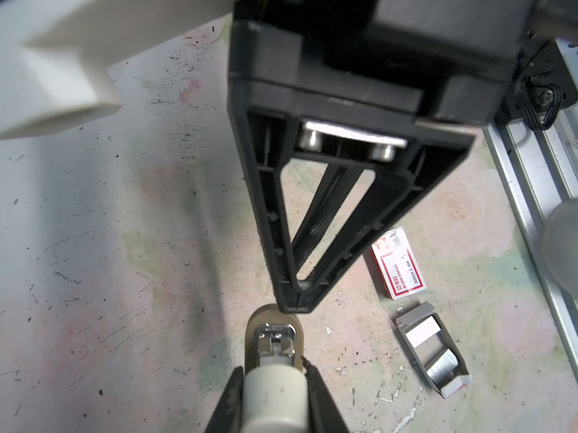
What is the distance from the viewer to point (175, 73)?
9.94 inches

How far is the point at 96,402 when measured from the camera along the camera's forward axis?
185mm

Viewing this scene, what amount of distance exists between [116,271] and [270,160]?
0.218m

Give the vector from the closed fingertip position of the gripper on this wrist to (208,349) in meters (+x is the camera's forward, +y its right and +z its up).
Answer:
(0.108, -0.062, -0.049)

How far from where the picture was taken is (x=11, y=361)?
19.0 centimetres

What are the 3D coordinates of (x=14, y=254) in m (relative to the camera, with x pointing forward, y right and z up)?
(0.210, -0.259, -0.032)

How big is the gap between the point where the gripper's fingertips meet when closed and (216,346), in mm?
131

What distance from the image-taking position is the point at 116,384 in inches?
7.43

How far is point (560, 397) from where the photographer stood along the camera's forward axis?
0.200 metres

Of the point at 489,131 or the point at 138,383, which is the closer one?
the point at 138,383

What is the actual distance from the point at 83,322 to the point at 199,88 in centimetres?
23.3

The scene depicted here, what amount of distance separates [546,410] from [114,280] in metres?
0.375

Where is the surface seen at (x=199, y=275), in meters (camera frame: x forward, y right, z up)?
(0.210, -0.081, -0.050)

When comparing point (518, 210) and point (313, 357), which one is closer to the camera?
point (313, 357)

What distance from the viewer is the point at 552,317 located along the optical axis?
0.710 feet

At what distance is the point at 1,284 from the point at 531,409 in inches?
18.47

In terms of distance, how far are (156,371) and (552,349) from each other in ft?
1.082

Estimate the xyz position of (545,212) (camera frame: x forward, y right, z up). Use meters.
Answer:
(0.232, 0.225, 0.002)

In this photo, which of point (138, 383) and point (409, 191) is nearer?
point (409, 191)

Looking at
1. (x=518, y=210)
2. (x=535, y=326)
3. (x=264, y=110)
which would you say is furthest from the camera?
(x=518, y=210)

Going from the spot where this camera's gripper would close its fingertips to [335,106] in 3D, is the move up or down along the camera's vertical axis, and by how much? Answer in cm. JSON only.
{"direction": "up", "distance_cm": 8.0}

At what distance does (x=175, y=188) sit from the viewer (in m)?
0.227

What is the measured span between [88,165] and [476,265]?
0.370 m

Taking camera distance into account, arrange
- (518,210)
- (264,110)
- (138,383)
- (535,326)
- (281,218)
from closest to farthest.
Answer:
(264,110) < (281,218) < (138,383) < (535,326) < (518,210)

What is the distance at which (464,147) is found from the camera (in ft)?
0.222

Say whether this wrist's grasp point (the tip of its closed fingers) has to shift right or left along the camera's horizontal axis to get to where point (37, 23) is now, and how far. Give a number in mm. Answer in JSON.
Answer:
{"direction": "left", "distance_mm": 48}

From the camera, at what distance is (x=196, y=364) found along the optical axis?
0.639 ft
